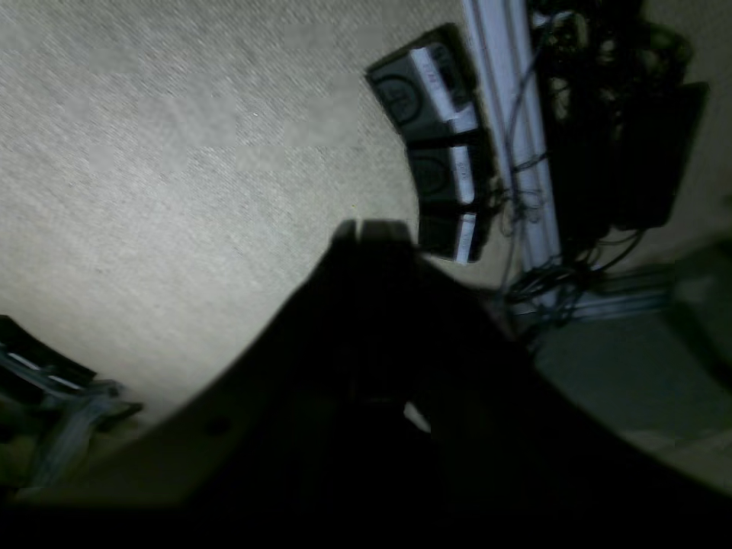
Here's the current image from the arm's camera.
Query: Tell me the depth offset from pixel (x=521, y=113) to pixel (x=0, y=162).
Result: By about 21.9 cm.
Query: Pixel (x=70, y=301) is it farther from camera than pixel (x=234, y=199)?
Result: Yes.
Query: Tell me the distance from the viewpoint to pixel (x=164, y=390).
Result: It's 133.8 cm away.
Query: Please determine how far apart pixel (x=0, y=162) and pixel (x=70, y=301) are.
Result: About 39.5 cm, straight-line.
